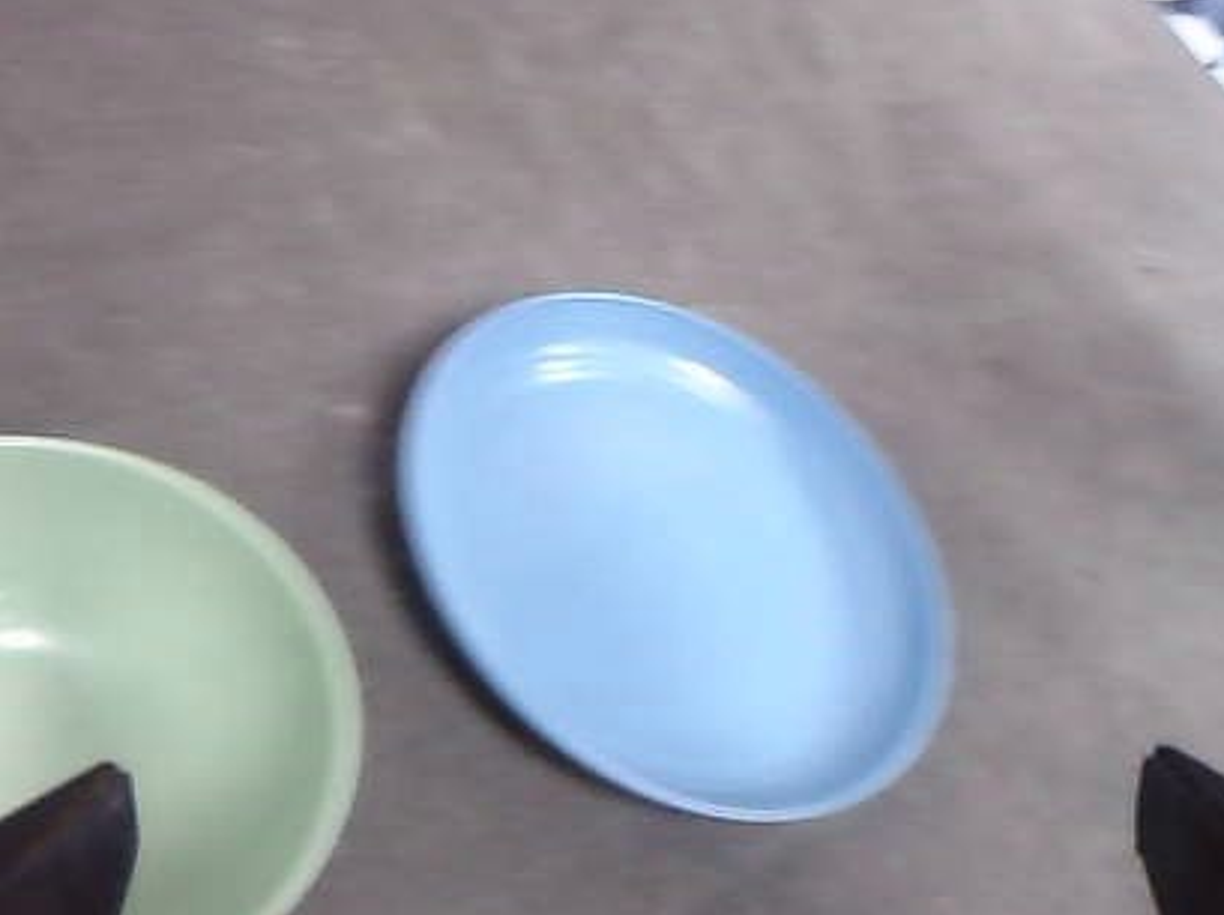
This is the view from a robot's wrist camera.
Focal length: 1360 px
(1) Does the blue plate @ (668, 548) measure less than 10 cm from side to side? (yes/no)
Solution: no
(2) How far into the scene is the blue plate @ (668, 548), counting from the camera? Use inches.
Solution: 18.5
